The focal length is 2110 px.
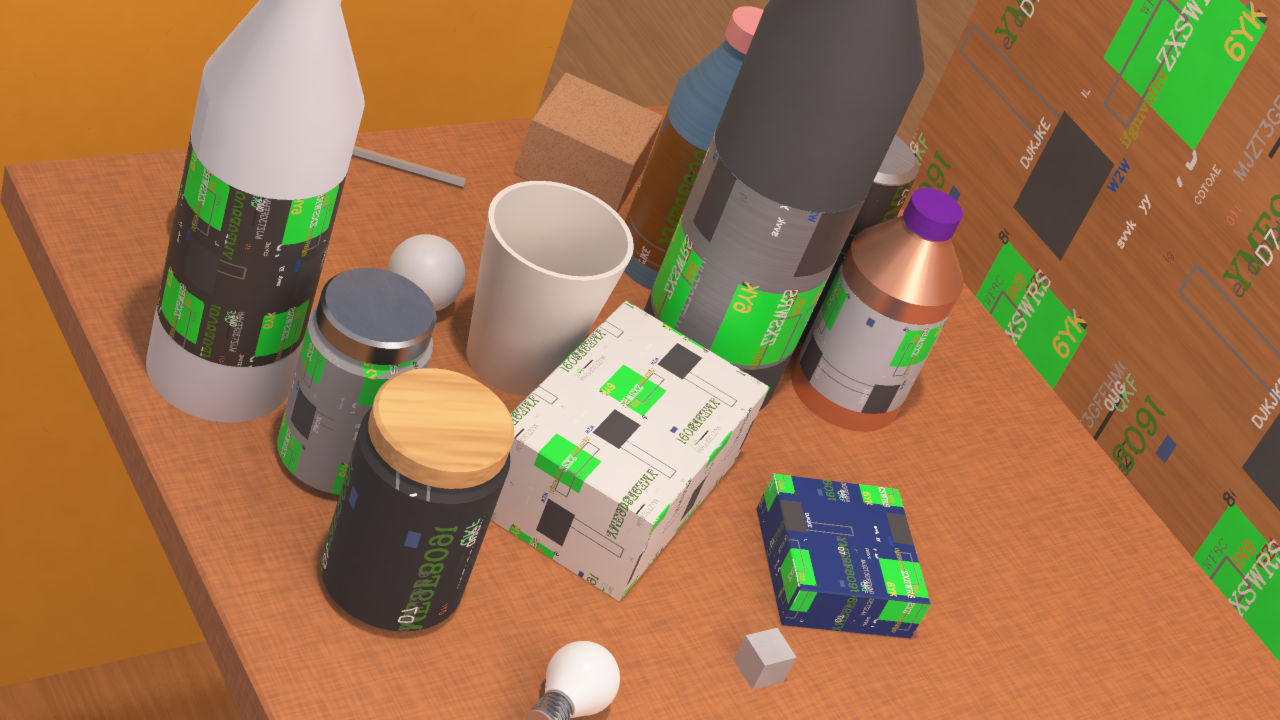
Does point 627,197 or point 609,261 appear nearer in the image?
point 609,261

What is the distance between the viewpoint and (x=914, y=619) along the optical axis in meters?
1.104

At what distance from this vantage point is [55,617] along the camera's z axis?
1985 millimetres

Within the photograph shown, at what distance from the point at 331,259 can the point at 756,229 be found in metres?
0.253

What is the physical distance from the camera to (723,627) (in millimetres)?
1082

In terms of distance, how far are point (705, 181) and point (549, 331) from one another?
11.5cm

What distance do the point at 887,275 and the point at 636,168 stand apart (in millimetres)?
209

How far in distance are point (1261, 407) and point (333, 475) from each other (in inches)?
24.64

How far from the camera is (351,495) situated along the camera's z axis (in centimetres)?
97.5

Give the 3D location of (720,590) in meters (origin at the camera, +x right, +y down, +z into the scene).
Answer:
(0.042, 0.120, 1.100)

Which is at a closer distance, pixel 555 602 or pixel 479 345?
pixel 555 602

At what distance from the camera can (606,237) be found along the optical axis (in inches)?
45.29

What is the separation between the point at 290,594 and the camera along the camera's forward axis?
1.013m

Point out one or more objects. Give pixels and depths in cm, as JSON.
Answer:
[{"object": "box", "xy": [589, 141], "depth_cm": 128.0}, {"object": "bottle", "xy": [882, 316], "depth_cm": 117.0}]

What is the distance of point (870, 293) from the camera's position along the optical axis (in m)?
1.167

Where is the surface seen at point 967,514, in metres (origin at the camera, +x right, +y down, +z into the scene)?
(0.186, 0.088, 1.202)

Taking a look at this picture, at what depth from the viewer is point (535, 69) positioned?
1773mm

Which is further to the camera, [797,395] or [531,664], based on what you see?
[797,395]
